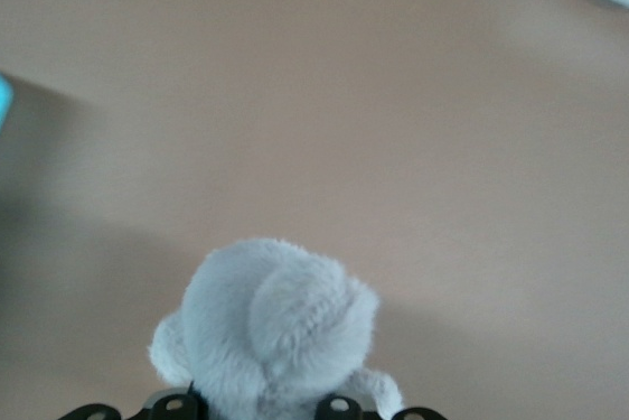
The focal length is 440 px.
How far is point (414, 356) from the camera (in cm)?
33.9
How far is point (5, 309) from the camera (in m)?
0.30
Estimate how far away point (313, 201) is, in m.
0.33
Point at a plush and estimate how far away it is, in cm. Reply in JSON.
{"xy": [270, 332], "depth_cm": 12.3}
